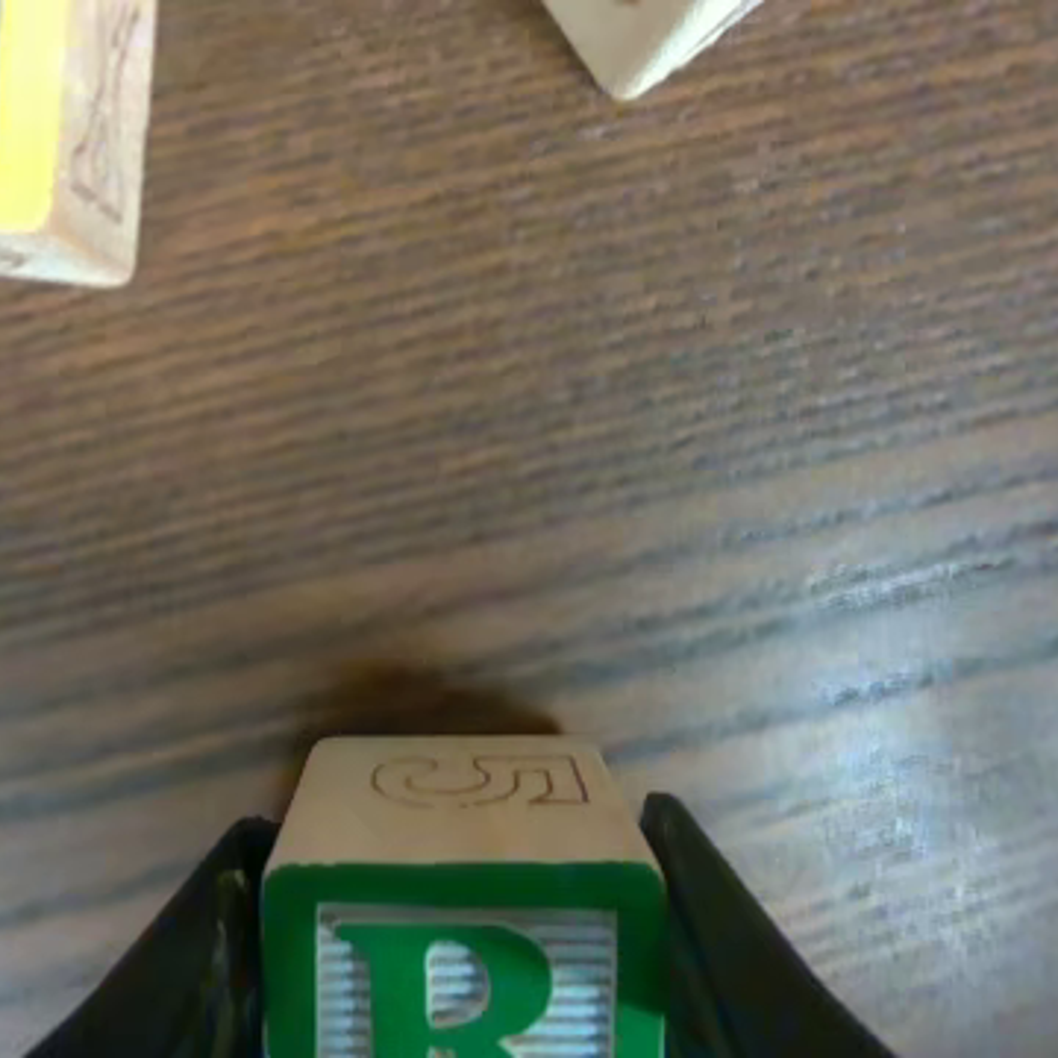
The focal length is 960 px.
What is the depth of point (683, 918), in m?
0.069
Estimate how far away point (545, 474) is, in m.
0.102
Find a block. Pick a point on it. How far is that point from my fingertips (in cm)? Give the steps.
Where the fingertips would meet: pixel (428, 869), depth ≈ 9.5 cm
Block: pixel (465, 912), depth ≈ 7.3 cm
Ahead = object depth − fingertip depth = 7.3 − 9.5 = -2.2 cm
Right of the fingertips ≈ 0.3 cm
Down from the fingertips ≈ -0.5 cm
Distance = √(ahead² + right² + down²) = √((-2.2)² + 0.3² + (-0.5)²) = 2.3 cm
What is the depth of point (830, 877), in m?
0.109
